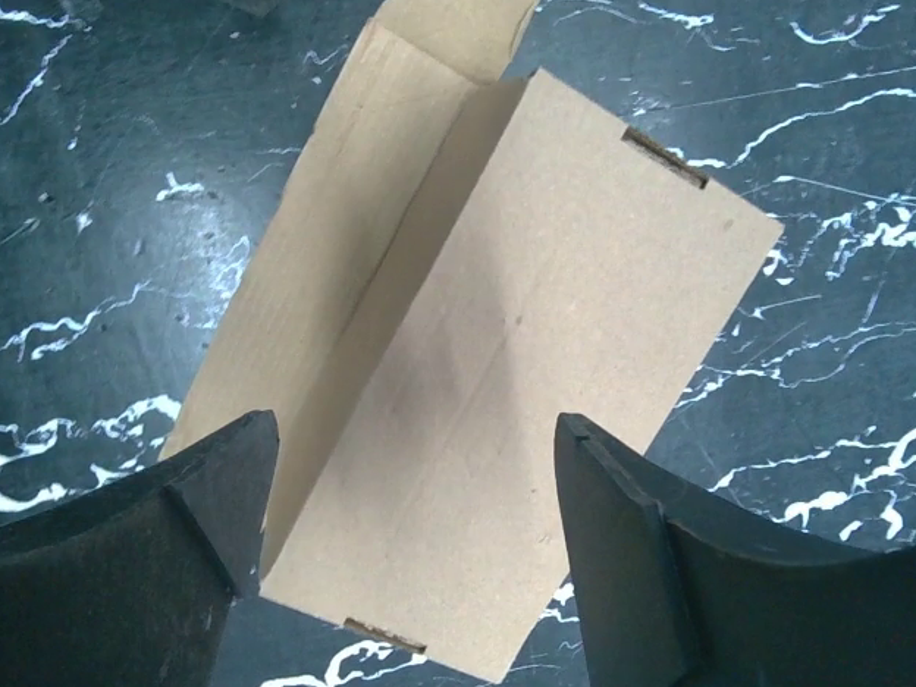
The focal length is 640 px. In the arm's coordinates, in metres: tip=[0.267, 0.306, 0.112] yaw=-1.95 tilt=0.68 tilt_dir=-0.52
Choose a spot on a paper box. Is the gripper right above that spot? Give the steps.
Paper box: at (501, 270)
Going straight down, the gripper lands at: (400, 381)
Offset right in the picture ≈ 0.029 m
Offset up in the picture ≈ 0.032 m
Picture right, in the arm's axes = (cos(yaw), sin(yaw)) = (cos(-1.95), sin(-1.95)) = (-0.370, -0.929)
Picture up, in the arm's axes = (-sin(yaw), cos(yaw)) = (0.929, -0.370)
Move = offset right · picture right + offset up · picture up = 0.029 · (-0.370, -0.929) + 0.032 · (0.929, -0.370) = (0.019, -0.039) m
Goal = tip + move = (0.267, 0.306) + (0.019, -0.039) = (0.286, 0.267) m
Length of the move = √(0.019² + (-0.039)²) = 0.043 m
Lined up (within 0.02 m)? 0.043 ≥ 0.02, so no
